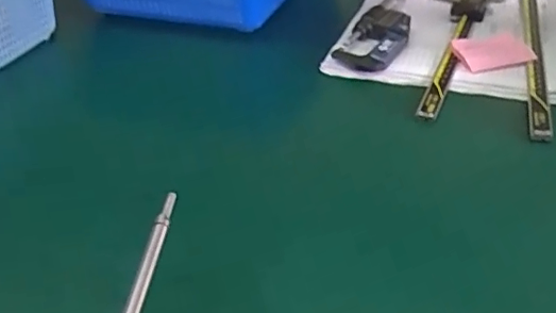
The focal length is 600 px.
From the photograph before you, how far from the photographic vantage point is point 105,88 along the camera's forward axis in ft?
1.999

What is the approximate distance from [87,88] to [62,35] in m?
0.061

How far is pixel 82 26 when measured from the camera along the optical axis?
61.9cm

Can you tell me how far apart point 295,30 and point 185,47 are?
4.48 inches

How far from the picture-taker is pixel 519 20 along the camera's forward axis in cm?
59.4

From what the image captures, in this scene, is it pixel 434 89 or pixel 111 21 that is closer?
pixel 434 89

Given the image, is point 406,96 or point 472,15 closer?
point 406,96

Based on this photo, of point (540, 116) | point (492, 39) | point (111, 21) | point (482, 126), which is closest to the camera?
point (540, 116)

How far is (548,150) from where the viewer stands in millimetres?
483

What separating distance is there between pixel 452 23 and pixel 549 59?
0.374 ft

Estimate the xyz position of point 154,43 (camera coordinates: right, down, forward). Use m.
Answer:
(-0.127, -0.118, 0.624)

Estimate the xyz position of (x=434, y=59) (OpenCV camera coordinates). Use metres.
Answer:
(0.145, -0.091, 0.542)

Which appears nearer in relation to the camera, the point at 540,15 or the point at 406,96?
the point at 406,96

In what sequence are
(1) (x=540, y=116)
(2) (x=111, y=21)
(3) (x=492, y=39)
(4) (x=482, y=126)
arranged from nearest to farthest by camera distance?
(1) (x=540, y=116) < (4) (x=482, y=126) < (3) (x=492, y=39) < (2) (x=111, y=21)

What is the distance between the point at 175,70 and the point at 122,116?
0.228ft

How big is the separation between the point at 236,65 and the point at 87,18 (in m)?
0.166

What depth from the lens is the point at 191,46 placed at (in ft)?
2.007

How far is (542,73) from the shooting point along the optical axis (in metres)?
0.501

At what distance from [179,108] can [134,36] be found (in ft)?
0.312

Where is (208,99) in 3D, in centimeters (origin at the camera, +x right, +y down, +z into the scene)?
(-6.9, -5.7, 60.0)

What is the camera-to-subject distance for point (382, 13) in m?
0.587

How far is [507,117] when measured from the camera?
49.0cm

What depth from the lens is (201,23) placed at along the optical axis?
605mm
